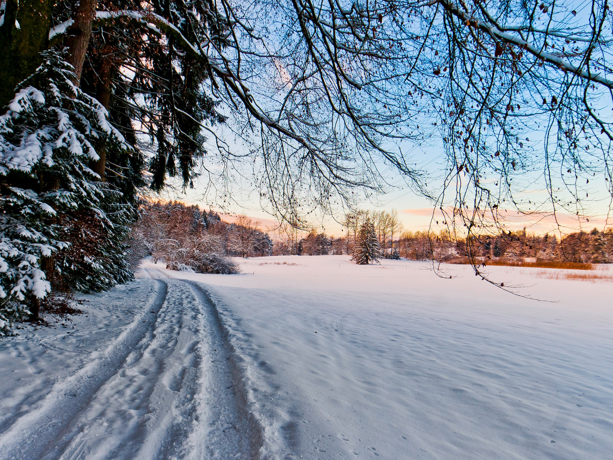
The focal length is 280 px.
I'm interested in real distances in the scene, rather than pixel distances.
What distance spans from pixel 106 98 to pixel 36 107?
4661 mm

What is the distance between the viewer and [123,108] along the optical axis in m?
8.59

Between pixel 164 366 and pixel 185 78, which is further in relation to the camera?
pixel 185 78

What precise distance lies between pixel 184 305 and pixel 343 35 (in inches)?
266

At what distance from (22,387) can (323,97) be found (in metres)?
5.18

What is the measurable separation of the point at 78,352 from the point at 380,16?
503 cm

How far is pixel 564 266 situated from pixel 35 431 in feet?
125

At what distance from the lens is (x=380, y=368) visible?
3663 mm

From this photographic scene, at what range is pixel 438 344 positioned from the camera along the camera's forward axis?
4.90 m

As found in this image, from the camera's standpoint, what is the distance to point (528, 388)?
3240mm

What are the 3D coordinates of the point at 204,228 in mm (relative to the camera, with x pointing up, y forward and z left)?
(168, 27805, 10462)

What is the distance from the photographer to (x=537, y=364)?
160 inches

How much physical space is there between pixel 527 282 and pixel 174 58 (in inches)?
874

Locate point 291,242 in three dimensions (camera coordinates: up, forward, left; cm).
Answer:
(-23, 528, 30)

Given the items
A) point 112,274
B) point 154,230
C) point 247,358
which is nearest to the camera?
point 247,358

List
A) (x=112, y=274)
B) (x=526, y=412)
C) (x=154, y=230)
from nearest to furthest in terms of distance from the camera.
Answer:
(x=526, y=412), (x=112, y=274), (x=154, y=230)

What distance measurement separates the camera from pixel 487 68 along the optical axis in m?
2.92

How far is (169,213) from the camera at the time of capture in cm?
1695

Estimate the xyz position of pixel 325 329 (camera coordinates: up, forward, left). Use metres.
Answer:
(-2.04, 5.74, -0.38)

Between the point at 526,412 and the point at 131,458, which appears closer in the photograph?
the point at 131,458

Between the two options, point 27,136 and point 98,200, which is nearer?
point 27,136

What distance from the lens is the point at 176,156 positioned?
7.98 meters

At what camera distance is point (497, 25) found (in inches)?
96.8
